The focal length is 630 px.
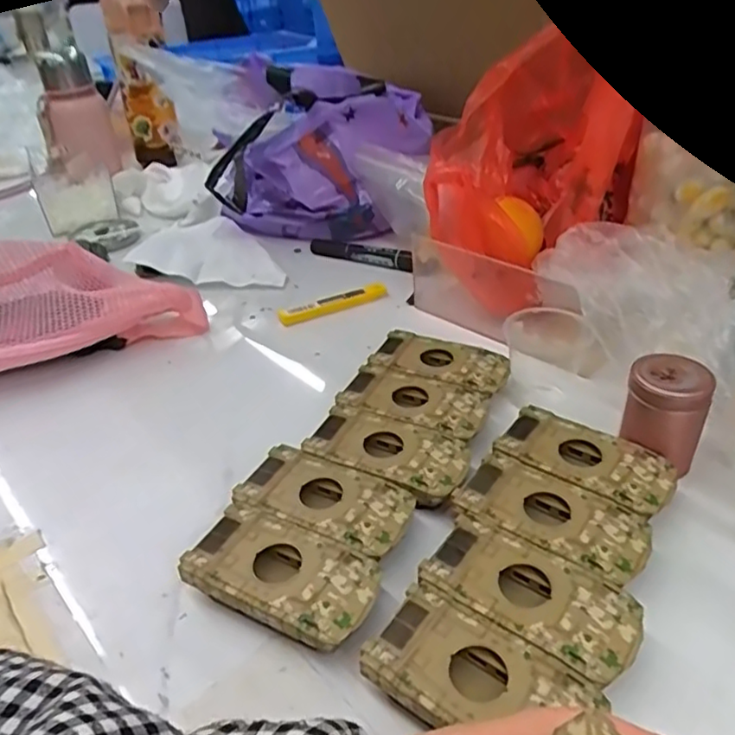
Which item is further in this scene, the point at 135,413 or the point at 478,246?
the point at 135,413

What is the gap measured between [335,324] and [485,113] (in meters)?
0.22

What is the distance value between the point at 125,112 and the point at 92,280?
488mm

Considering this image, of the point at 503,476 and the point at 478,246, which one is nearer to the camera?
the point at 503,476

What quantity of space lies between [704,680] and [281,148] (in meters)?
0.55

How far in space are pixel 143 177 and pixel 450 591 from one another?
0.72 m

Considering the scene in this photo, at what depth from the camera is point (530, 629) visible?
10.99 inches

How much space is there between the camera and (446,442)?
0.39 meters

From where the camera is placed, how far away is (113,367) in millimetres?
522

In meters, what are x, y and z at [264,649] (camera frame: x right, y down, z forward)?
(-0.050, 0.136, 0.304)

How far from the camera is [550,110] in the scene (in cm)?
53.8

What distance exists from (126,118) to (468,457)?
32.08 inches

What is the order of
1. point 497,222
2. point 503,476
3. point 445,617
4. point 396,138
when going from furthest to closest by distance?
point 396,138, point 497,222, point 503,476, point 445,617

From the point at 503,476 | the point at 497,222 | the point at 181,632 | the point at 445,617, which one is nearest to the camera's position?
the point at 445,617

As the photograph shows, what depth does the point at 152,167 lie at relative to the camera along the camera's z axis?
0.84 metres

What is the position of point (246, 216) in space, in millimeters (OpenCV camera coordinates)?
(-132, -164, 682)

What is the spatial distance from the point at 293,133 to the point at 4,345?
32.4 cm

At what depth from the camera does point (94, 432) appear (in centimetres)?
51.8

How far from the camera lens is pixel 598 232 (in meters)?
0.45

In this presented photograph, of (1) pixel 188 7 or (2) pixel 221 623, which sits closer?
(2) pixel 221 623

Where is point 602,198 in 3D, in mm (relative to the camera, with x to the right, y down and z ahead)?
(182, -131, 487)

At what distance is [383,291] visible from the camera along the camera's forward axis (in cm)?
59.1

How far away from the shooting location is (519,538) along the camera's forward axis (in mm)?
321
